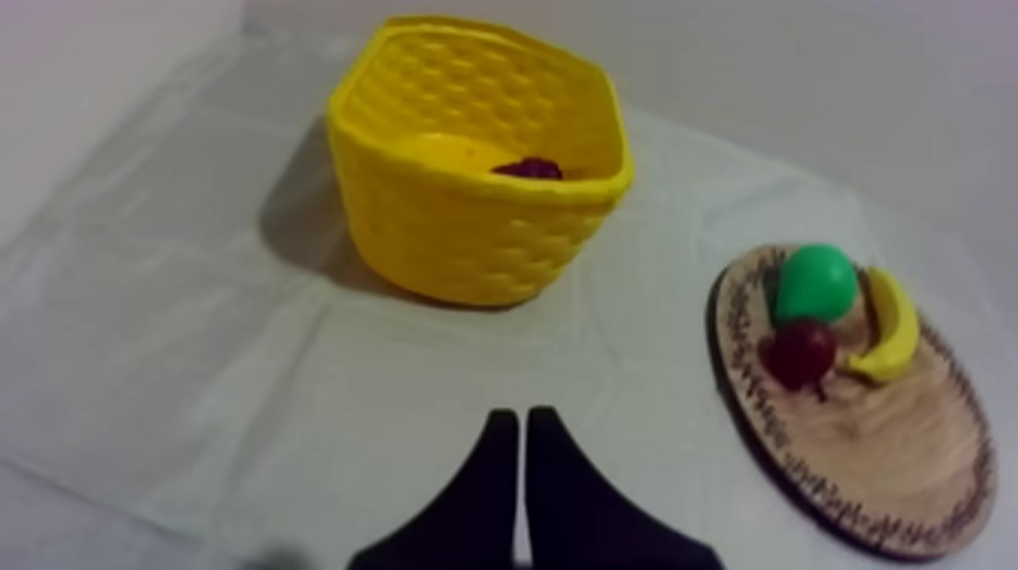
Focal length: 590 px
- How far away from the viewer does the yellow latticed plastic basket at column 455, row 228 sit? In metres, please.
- Roughly 0.333 metres.
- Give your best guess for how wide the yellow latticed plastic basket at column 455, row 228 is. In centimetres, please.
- The yellow latticed plastic basket at column 455, row 228: about 17.9 centimetres.
